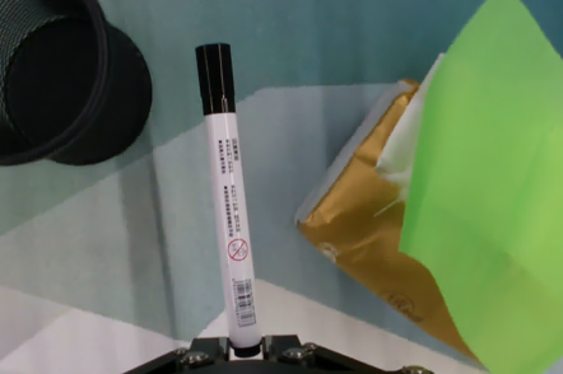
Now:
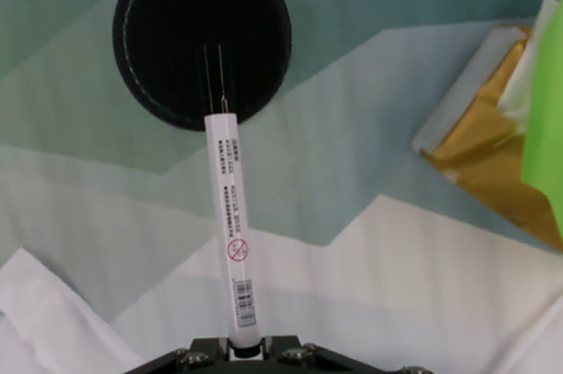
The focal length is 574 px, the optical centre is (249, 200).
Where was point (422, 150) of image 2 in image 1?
[298, 221]
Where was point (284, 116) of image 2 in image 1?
[145, 177]
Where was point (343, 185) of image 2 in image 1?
[213, 265]
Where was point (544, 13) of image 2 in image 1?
[435, 66]
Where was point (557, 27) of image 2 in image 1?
[444, 76]
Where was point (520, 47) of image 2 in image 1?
[404, 100]
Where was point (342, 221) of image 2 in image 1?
[211, 311]
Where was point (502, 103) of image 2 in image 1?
[382, 163]
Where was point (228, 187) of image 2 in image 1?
moved
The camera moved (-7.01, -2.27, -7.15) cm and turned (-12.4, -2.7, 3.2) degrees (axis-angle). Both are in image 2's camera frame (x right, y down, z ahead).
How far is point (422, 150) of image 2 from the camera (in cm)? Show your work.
Match in image 1: (298, 221)
Lens distortion: small
Without the rotation = (298, 221) rotated by (12.4, 2.7, -3.2) degrees = (324, 92)
Shift in x = 324 − 422 = -98 px
Pixels from centre = 324 − 249 = 75 px
Depth = (focal length × move right − pixels from centre × move ahead) ÷ shift = (574 × (-7.01) − 75 × (-7.15)) ÷ (-98) = (-4023.74 − (-536.25)) ÷ (-98) = -3487.49 ÷ (-98) = 35.6 cm
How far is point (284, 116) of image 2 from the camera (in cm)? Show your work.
Match in image 1: (145, 177)
Lens distortion: small
Without the rotation = (145, 177) rotated by (12.4, 2.7, -3.2) degrees = (165, 56)
Shift in x = 165 − 284 = -119 px
Pixels from centre = 165 − 249 = -84 px
Depth = (focal length × move right − pixels from centre × move ahead) ÷ shift = (574 × (-7.01) − (-84) × (-7.15)) ÷ (-119) = (-4023.74 − 600.6) ÷ (-119) = -4624.34 ÷ (-119) = 38.9 cm
